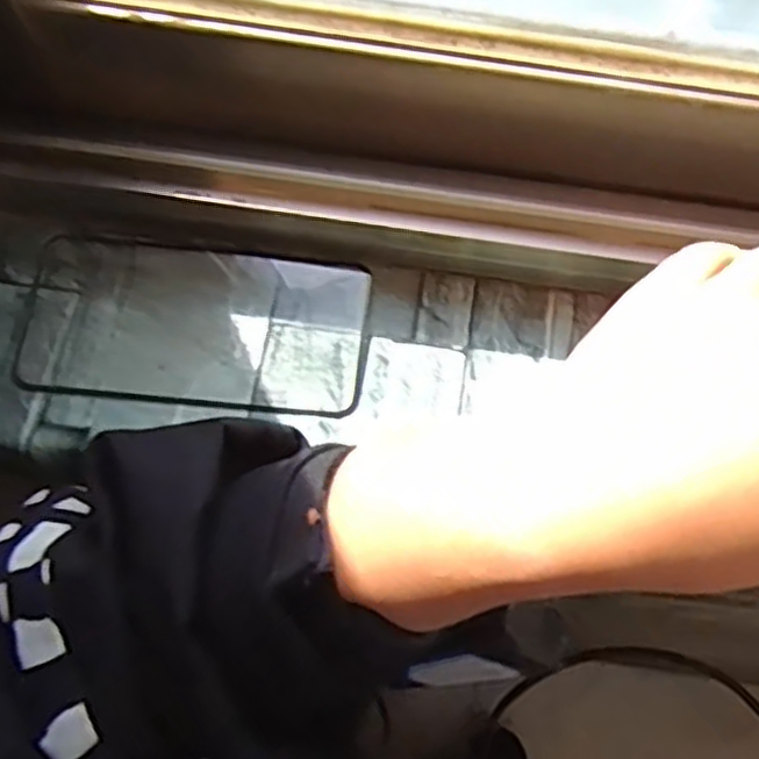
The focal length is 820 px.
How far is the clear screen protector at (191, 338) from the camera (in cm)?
35.0
